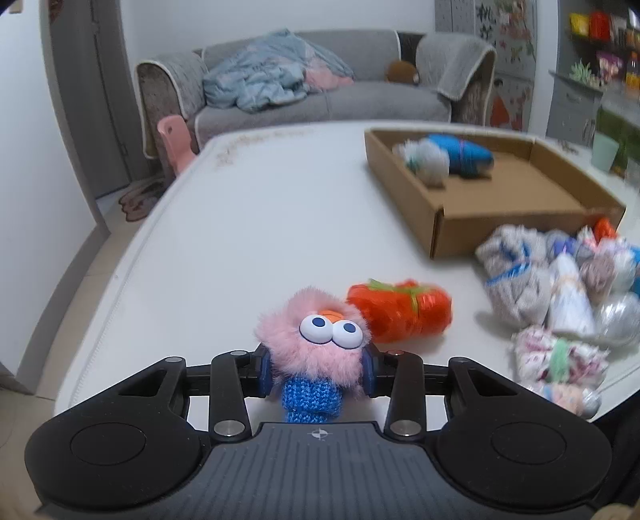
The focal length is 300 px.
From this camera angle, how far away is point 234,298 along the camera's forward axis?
23.2 centimetres

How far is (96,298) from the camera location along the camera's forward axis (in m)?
0.939

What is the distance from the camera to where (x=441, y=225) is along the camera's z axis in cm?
22.7

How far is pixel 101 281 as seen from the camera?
1.009m

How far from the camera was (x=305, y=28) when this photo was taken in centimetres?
137.1

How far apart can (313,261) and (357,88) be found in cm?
140.6

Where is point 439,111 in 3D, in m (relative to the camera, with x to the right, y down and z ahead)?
(0.544, -0.728, 1.158)

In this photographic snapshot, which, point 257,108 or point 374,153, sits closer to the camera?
point 374,153

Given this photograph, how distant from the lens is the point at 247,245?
28.2 centimetres

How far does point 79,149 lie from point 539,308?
7.580 ft

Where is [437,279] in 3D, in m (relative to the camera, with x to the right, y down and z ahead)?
(0.096, 0.007, 0.234)

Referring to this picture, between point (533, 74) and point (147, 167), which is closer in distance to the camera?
point (533, 74)

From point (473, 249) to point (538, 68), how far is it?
188.5cm

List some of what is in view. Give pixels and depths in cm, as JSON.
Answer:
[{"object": "table", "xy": [240, 224], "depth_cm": 31.2}, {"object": "pink furry toy", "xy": [316, 344], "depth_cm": 12.2}]

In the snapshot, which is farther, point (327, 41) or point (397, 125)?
point (327, 41)

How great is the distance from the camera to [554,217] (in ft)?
0.760

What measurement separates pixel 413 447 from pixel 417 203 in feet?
0.760

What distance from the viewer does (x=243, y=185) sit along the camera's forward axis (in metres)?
0.384
